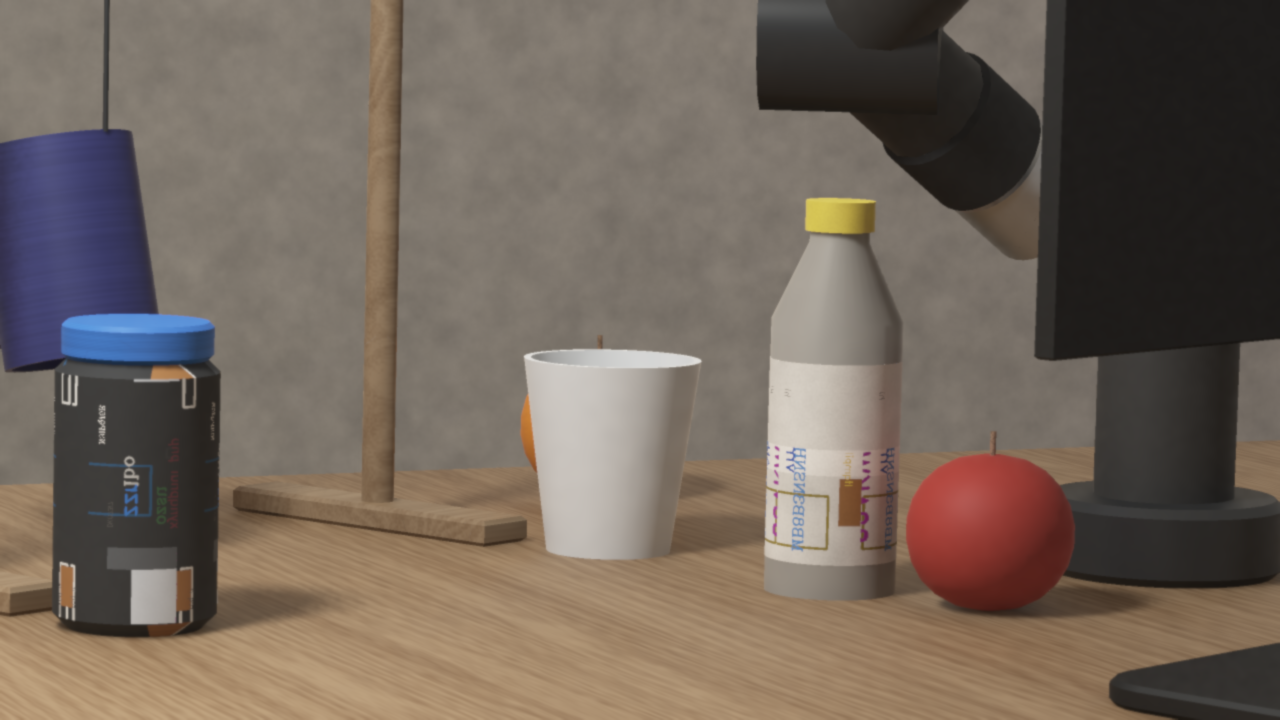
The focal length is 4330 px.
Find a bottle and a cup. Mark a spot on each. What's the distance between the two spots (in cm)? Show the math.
Bottle: at (834, 416), depth ≈ 184.6 cm
Cup: at (610, 448), depth ≈ 194.3 cm
Difference across the image ≈ 9.7 cm
Depth difference = 194.3 - 184.6 = 9.7 cm
Straight-line distance = sqrt(difference across the image^2 + depth difference^2) = sqrt(9.7^2 + 9.7^2) = 13.7 cm
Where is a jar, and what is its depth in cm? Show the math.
Position in the image: (136, 475)
Opposite edges: (134, 636), (138, 314)
Span in the image = sqrt((138 - 134)^2 + (636 - 314)^2) = 322 px
Physical span ≈ 12.8 cm
Depth = focal length * physical span / span in the image = 4330 * 12.8 / 322 = 172.1 cm
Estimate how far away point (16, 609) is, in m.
1.76
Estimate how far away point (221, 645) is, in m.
1.70
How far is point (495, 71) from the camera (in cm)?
513.1
